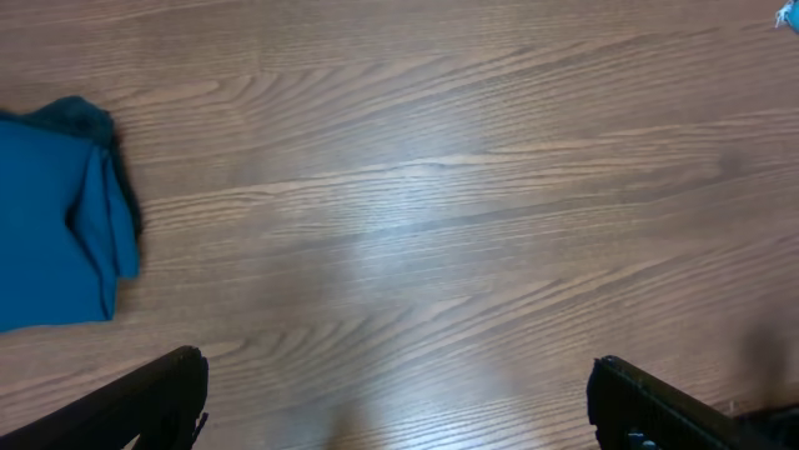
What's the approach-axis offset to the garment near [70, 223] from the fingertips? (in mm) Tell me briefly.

Looks like 236 millimetres.

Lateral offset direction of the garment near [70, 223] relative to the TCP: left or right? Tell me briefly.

From what I can see, left.

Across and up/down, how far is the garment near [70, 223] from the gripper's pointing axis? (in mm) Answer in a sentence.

Move the gripper 281 millimetres left and 76 millimetres down.

